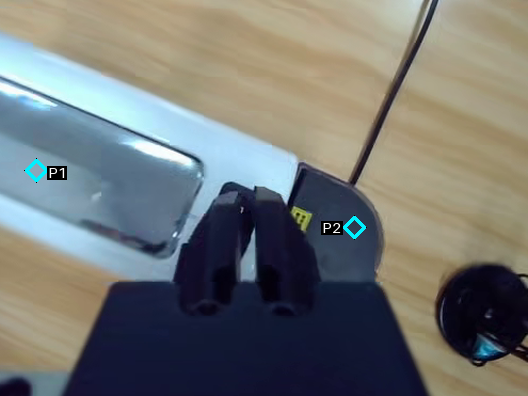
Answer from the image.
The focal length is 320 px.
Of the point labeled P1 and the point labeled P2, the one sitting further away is the point labeled P2.
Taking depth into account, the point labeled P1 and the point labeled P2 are 171 millimetres apart.
